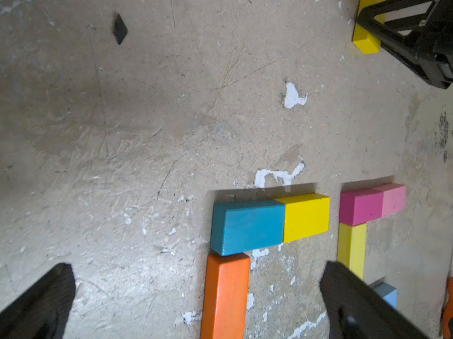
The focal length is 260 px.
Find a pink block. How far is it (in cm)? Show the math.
Pixel: (360, 208)
Opposite edges: (361, 190), (361, 224)
Size in the image = 224 - 190 = 34 px
Actual size ~ 3.3 cm
Depth = focal length * actual size / size in the image = 260 * 3.3 / 34 = 25.2 cm
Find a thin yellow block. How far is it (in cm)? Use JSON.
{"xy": [352, 234], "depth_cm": 26.2}
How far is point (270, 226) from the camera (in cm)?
19.6
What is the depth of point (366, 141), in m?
0.297
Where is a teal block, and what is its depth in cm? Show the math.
Pixel: (247, 223)
Opposite edges: (246, 202), (249, 250)
Size in the image = sqrt((249 - 246)**2 + (250 - 202)**2) = 48 px
Actual size ~ 3.3 cm
Depth = focal length * actual size / size in the image = 260 * 3.3 / 48 = 17.9 cm
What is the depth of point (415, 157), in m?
0.372
